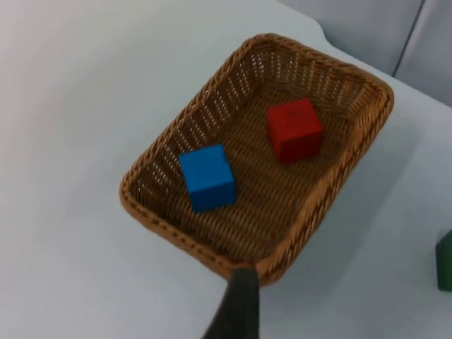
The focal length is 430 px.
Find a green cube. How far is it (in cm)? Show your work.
Pixel: (445, 262)
Opposite edges: (443, 235), (443, 291)
Size in the image = 291 - 235 = 56 px
Physical size ~ 5.5 cm
Distance from the camera = focal length * physical size / size in the image = 430 * 5.5 / 56 = 42.2 cm
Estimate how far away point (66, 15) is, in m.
0.67
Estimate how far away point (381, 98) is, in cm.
47.9
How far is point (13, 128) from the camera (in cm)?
56.8
